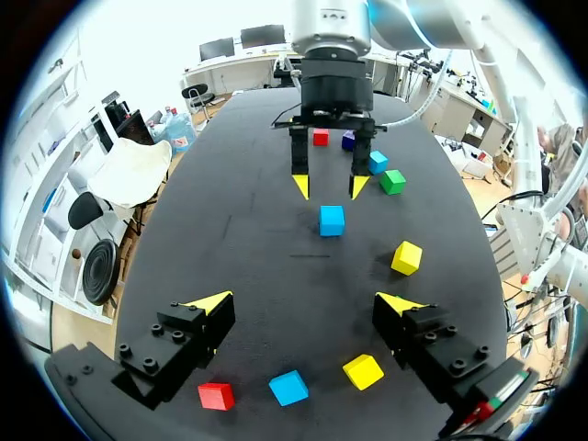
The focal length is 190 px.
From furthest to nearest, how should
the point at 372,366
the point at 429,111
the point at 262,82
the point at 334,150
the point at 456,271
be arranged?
the point at 262,82 → the point at 429,111 → the point at 334,150 → the point at 456,271 → the point at 372,366

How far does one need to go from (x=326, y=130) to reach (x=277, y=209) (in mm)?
207

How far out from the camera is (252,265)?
0.246m

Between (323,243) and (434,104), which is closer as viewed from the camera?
(323,243)

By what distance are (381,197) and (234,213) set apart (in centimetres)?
24.5

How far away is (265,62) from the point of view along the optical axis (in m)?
2.135

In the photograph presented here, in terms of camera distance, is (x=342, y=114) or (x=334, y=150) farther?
(x=334, y=150)

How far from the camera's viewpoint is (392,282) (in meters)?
0.231

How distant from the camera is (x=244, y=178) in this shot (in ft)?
1.097

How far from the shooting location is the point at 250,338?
195mm

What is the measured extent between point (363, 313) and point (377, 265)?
0.224ft

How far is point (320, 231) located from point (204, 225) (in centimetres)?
18.1

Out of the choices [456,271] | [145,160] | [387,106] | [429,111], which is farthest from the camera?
[429,111]

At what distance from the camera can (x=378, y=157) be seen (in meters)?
0.323

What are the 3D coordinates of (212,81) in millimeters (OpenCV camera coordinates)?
(-1516, -2407, 2319)

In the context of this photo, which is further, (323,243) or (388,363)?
(323,243)

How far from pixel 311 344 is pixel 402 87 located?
2.931 m

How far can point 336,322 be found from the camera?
207mm

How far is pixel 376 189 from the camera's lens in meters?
0.319

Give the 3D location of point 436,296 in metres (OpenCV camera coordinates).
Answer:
(0.191, 0.102, 0.214)

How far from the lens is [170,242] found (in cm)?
26.3

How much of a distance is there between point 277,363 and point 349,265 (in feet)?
0.507

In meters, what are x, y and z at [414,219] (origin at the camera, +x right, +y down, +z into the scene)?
(0.187, -0.009, 0.285)
